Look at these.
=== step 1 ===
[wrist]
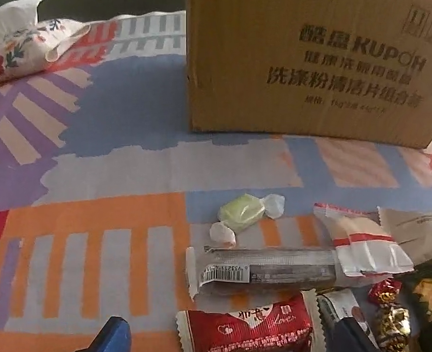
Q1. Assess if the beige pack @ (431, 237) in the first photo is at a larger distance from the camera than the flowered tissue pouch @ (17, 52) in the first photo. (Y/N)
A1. N

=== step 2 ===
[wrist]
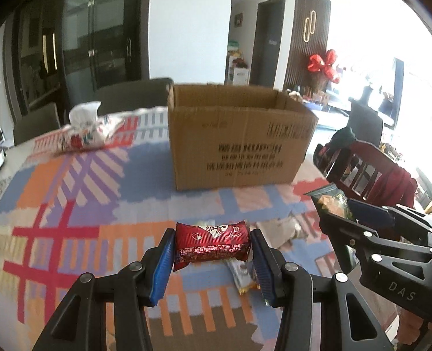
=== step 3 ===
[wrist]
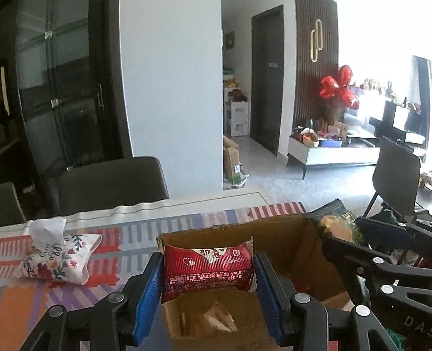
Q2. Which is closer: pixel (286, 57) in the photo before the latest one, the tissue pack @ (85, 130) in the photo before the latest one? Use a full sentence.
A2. Of pixel (286, 57) in the photo before the latest one and the tissue pack @ (85, 130) in the photo before the latest one, nearest the camera position is the tissue pack @ (85, 130) in the photo before the latest one.

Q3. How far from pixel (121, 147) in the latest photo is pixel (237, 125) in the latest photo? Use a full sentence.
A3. The 3D distance between pixel (237, 125) in the latest photo and pixel (121, 147) in the latest photo comes to 261 centimetres.

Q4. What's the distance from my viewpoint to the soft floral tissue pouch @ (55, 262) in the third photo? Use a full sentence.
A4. The camera sees the soft floral tissue pouch @ (55, 262) in the third photo at a depth of 31 centimetres.

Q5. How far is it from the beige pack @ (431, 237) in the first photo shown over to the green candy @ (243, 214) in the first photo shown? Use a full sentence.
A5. The distance from the beige pack @ (431, 237) in the first photo shown to the green candy @ (243, 214) in the first photo shown is 12 centimetres.

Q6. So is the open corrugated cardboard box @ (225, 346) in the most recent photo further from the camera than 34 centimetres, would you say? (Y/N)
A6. N

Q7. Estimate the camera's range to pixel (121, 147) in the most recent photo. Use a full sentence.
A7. The z-distance from the camera to pixel (121, 147) in the most recent photo is 127 centimetres.

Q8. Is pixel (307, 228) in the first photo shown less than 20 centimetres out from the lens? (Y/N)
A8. Y

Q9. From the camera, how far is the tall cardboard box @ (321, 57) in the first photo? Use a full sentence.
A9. The distance between the lens and the tall cardboard box @ (321, 57) in the first photo is 18 centimetres.

